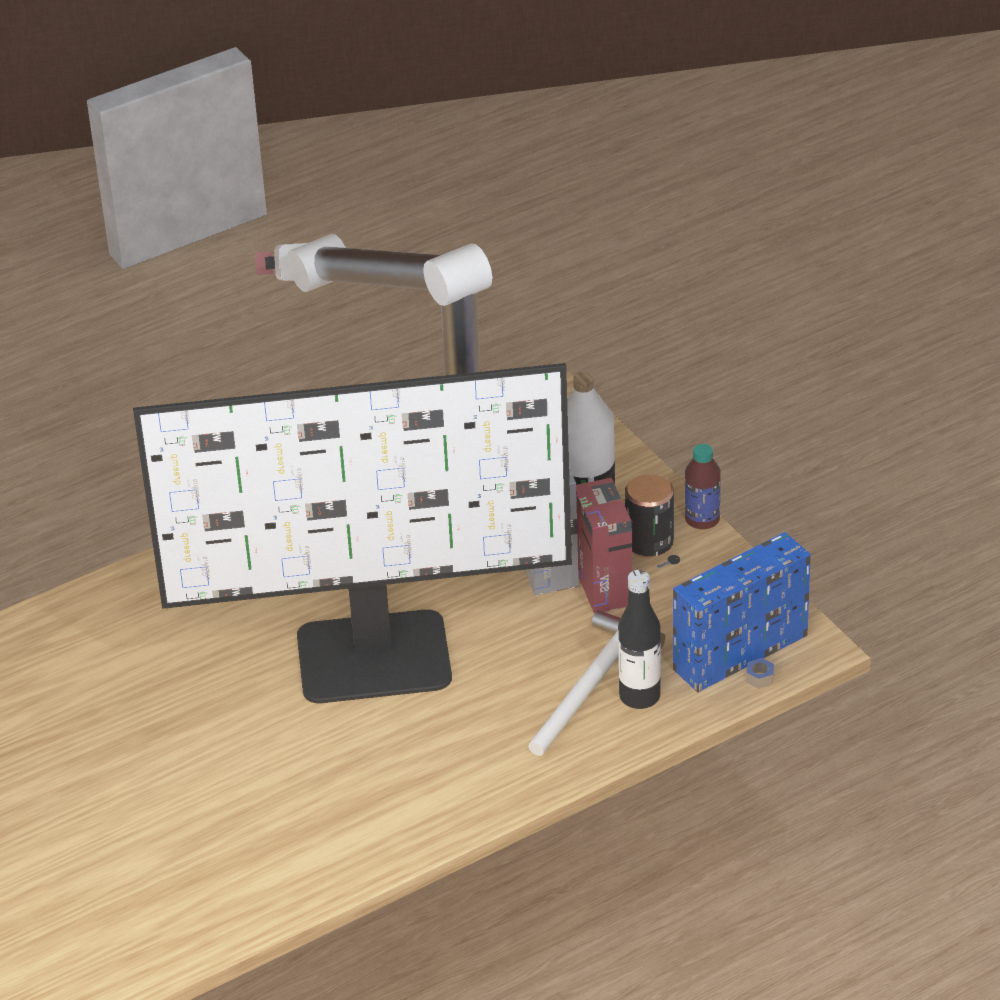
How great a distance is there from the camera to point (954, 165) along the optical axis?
6.76m

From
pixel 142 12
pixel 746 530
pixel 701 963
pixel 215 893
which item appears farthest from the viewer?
pixel 142 12

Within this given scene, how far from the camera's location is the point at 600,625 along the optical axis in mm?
4598

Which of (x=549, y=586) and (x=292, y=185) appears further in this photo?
(x=292, y=185)

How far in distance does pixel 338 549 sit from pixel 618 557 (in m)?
0.43

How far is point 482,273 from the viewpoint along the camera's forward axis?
4.38m

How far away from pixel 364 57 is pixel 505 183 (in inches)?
17.88

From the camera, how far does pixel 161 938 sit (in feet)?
13.73

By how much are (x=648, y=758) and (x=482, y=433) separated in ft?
1.72

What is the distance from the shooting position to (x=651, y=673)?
14.582 ft

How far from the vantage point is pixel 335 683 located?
4533 millimetres

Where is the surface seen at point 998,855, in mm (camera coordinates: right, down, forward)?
(842, 600, 5231)

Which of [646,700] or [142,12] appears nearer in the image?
[646,700]

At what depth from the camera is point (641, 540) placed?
15.445 ft

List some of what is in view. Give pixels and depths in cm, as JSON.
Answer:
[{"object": "monitor", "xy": [359, 507], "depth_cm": 438.6}]

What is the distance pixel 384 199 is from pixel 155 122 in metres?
0.58

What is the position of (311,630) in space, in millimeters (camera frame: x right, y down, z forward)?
(-281, 195, 4621)

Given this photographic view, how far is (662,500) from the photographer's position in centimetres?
466.4
